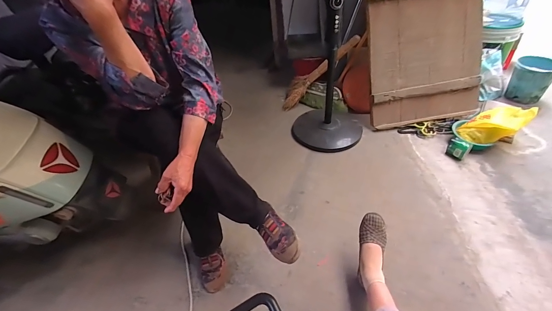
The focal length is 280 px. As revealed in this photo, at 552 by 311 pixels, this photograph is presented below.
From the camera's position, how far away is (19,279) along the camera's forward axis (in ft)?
3.696

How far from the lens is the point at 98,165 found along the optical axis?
3.002 ft

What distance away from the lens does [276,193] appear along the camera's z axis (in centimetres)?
123.5

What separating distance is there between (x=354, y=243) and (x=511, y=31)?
1.619 m

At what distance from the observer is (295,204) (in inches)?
46.30

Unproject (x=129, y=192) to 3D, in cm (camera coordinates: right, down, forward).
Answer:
(-55.2, 14.0, 104.5)

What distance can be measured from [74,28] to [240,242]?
0.813 m

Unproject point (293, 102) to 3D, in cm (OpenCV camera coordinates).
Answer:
(11.3, -33.5, 174.3)

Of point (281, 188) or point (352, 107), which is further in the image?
point (352, 107)

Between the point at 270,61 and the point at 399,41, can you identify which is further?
the point at 270,61

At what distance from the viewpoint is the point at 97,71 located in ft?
2.180

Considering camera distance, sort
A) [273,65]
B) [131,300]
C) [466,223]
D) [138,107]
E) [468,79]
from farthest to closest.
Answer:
1. [273,65]
2. [468,79]
3. [466,223]
4. [131,300]
5. [138,107]

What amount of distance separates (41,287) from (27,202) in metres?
0.438

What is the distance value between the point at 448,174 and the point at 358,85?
68.5 centimetres

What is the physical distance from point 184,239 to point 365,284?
26.58 inches

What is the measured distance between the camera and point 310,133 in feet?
4.906

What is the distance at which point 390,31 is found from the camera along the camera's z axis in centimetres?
137.1

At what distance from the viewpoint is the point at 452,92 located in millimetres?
1494

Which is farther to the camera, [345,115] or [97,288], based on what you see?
[345,115]

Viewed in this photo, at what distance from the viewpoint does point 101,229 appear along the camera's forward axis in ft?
3.519

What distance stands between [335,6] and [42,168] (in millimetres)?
1158

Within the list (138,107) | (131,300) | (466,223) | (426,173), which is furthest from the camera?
(426,173)

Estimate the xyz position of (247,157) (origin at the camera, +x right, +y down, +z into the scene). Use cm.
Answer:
(-14.8, 1.2, 145.6)
